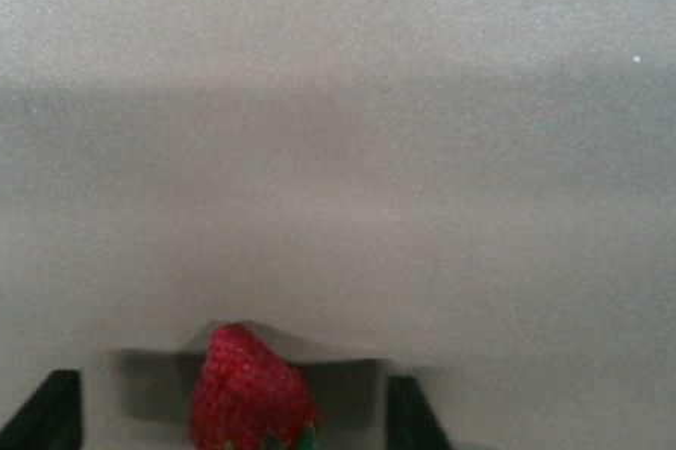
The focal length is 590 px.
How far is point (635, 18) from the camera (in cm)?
13.2
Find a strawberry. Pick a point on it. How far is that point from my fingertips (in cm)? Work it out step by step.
Where the fingertips would meet: pixel (234, 413), depth ≈ 16.4 cm
Strawberry: pixel (255, 411), depth ≈ 13.5 cm
Ahead = object depth − fingertip depth = 13.5 − 16.4 = -2.9 cm
Right of the fingertips ≈ 0.7 cm
Down from the fingertips ≈ -1.1 cm
Total distance = √(ahead² + right² + down²) = √((-2.9)² + 0.7² + (-1.1)²) = 3.2 cm
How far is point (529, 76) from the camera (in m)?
0.136
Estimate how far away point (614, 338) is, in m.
0.148
